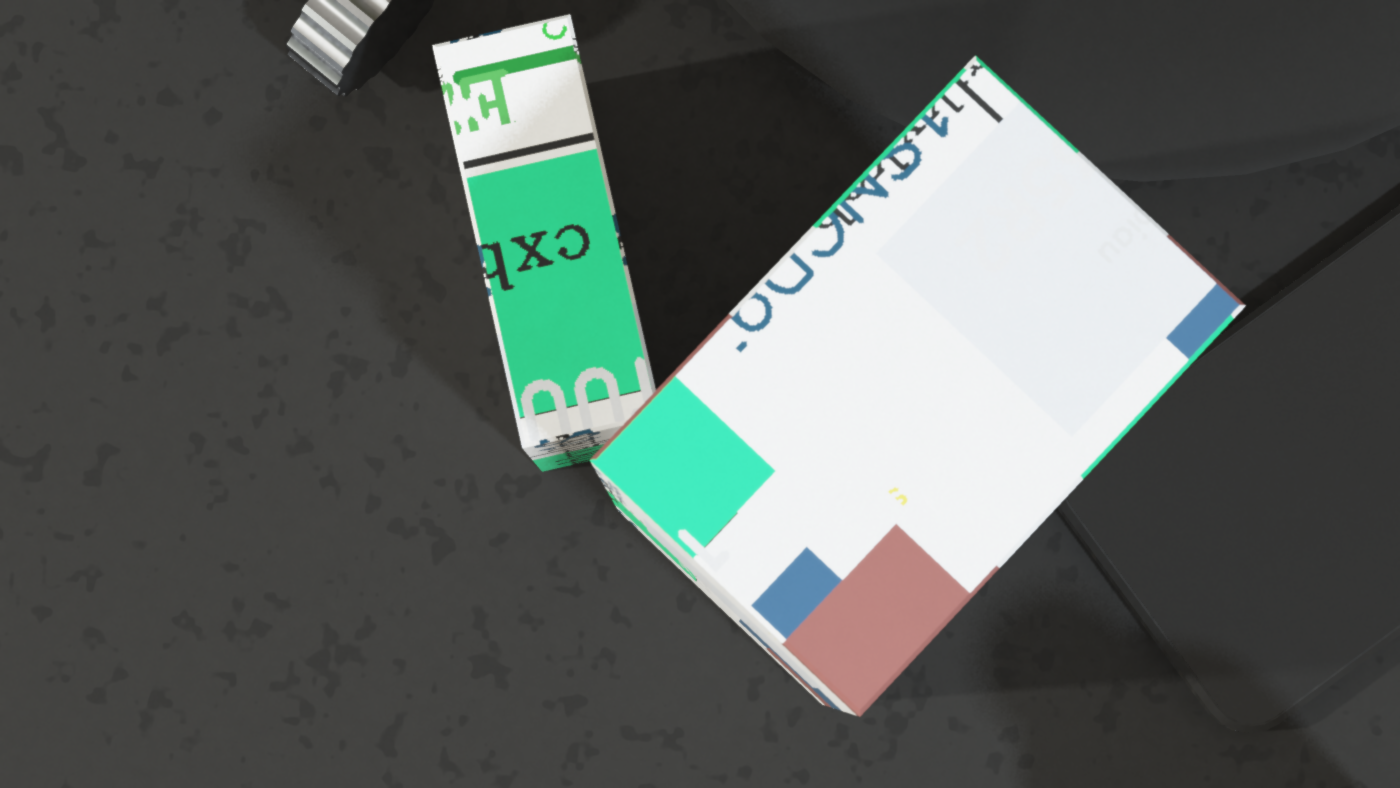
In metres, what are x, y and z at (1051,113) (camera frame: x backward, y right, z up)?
(-0.644, 0.077, 0.062)

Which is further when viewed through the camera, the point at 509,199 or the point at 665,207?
the point at 665,207

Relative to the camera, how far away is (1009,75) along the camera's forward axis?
2.121 ft

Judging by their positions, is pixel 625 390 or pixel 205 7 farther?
pixel 205 7

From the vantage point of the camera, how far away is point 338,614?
650mm

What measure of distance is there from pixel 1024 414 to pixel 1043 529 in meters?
0.164

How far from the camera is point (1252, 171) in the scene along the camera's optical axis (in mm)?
640

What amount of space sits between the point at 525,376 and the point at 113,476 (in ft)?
0.396

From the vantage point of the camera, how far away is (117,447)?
65.4 cm

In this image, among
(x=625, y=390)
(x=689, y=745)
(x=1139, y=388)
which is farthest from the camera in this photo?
(x=689, y=745)

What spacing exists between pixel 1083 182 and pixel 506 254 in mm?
138

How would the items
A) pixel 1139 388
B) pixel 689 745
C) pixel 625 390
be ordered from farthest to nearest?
pixel 689 745, pixel 625 390, pixel 1139 388

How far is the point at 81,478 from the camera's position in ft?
2.142

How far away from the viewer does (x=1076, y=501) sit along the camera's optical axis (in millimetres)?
644

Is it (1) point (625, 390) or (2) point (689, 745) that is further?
(2) point (689, 745)

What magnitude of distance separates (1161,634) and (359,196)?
20.3cm

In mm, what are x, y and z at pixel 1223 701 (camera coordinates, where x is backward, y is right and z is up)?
(-640, 114, -67)

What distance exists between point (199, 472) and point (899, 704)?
0.164 m

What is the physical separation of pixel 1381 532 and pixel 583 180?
196 mm

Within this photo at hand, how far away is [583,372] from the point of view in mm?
583

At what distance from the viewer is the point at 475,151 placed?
23.13 inches

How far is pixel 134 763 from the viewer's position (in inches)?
25.48

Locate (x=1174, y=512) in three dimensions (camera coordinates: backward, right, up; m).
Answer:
(-0.643, 0.104, -0.026)
